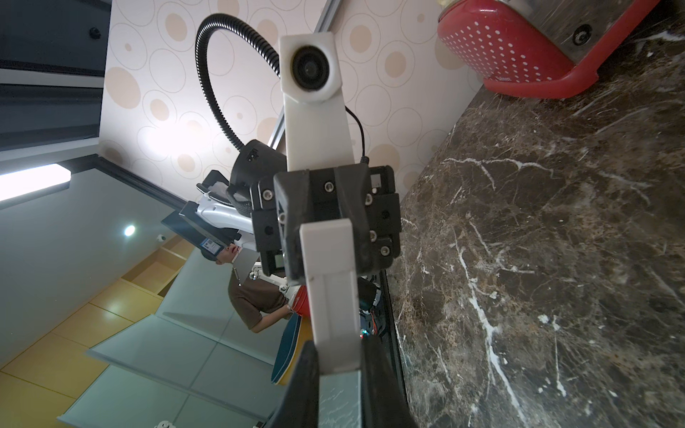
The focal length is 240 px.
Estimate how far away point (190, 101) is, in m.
0.717
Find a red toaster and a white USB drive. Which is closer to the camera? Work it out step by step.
Red toaster: pixel (519, 48), depth: about 30.8 cm
White USB drive: pixel (329, 266), depth: about 8.5 cm
Depths: 8.5 < 30.8
Closer: white USB drive
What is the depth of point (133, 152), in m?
0.790
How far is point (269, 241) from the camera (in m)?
0.165
